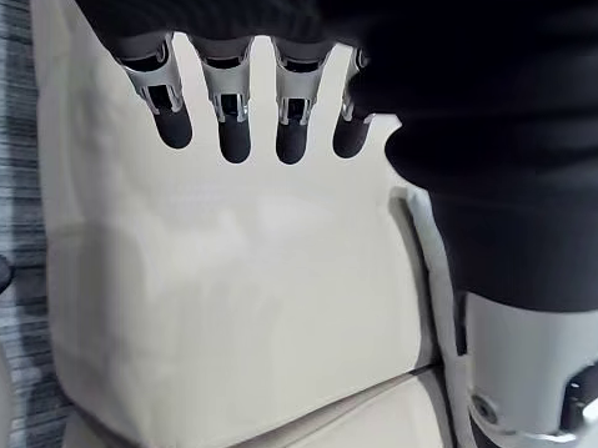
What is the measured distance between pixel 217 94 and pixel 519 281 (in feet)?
0.412

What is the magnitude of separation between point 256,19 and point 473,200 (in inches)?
2.34

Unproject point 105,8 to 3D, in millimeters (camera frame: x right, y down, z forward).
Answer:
(-44, -49, 85)

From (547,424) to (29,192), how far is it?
72.0 centimetres

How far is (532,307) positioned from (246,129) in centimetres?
13.7

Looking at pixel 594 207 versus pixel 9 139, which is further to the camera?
pixel 9 139

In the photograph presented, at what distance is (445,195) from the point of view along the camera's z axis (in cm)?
6.8

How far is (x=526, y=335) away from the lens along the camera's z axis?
7.6cm

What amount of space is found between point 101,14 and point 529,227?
10.2cm

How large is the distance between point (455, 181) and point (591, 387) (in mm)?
56

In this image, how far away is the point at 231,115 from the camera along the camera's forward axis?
160 millimetres

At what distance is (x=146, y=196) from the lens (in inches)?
13.20

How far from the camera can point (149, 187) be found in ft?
1.103

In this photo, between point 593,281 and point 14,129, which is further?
point 14,129

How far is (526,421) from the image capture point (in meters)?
0.089

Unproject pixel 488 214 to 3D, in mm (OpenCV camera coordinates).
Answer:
(34, -2, 66)

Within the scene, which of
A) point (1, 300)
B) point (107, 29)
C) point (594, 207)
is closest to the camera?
point (594, 207)

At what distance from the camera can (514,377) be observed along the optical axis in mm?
83

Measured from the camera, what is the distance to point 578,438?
0.092 meters

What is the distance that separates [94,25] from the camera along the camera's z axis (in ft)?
0.311

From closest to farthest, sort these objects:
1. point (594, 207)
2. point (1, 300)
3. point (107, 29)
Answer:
1. point (594, 207)
2. point (107, 29)
3. point (1, 300)

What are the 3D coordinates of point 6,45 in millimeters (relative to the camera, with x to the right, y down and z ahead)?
(-471, -289, 604)

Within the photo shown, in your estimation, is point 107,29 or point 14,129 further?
point 14,129
